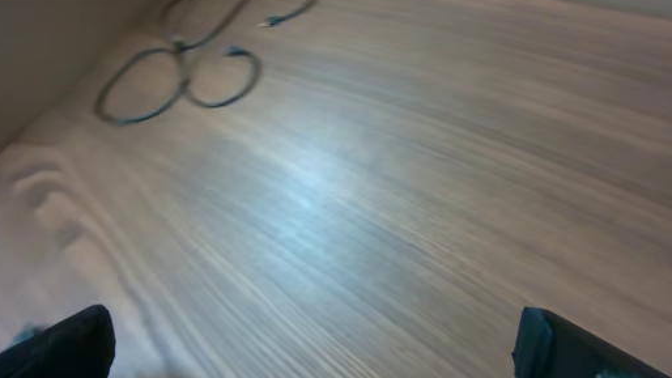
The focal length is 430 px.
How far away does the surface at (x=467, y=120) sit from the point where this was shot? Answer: 19.8 in.
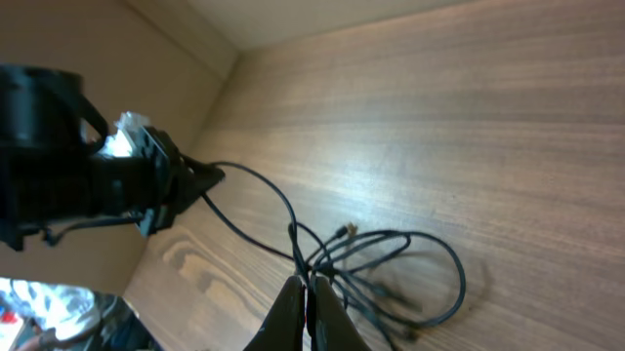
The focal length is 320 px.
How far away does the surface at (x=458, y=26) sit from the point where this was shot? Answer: 20.9 in.
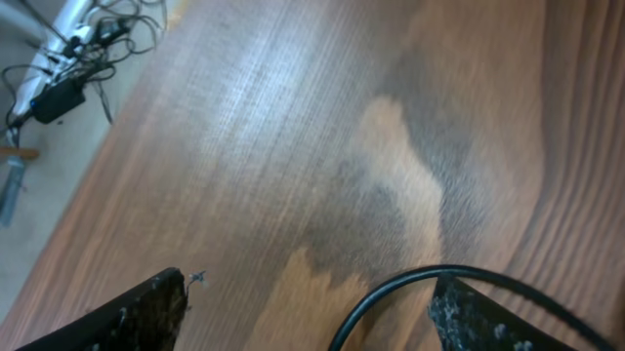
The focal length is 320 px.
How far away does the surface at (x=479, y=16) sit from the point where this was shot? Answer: 7.0 in.
